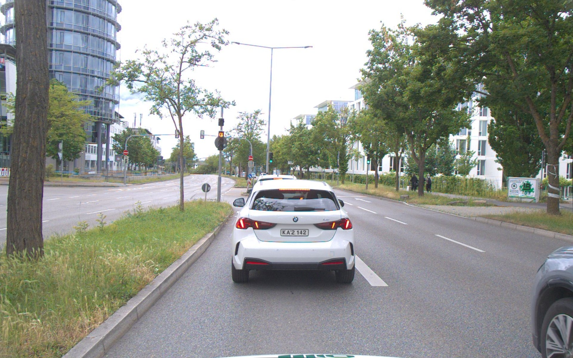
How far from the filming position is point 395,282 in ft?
23.3

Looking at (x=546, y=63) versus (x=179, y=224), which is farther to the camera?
(x=546, y=63)

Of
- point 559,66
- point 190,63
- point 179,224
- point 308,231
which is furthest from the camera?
point 559,66

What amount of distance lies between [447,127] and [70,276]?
30.0 m

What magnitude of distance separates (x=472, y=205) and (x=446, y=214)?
6.69 meters

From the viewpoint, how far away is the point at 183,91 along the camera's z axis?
50.2ft

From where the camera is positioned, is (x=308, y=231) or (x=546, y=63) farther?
(x=546, y=63)

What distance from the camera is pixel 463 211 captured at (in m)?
22.3

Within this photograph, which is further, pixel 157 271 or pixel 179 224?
pixel 179 224

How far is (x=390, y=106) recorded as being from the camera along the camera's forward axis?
1320 inches

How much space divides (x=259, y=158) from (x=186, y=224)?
5360cm

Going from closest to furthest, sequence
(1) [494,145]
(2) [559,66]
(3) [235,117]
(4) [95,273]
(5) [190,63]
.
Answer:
(4) [95,273], (5) [190,63], (2) [559,66], (1) [494,145], (3) [235,117]

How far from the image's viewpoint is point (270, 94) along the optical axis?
127 ft

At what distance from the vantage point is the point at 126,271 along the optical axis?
240 inches

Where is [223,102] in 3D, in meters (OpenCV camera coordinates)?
(-2.20, -2.27, 15.63)

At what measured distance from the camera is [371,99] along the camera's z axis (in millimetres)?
32019

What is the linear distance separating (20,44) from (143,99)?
319 inches

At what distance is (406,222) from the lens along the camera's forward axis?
16889 mm

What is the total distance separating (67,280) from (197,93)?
10.5 meters

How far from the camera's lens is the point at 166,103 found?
16427mm

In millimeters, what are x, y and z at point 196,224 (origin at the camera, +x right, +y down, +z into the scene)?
(-2489, 1202, 12650)

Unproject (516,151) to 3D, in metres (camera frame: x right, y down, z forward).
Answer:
(14.97, -1.55, 32.05)

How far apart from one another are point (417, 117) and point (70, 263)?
91.6 feet
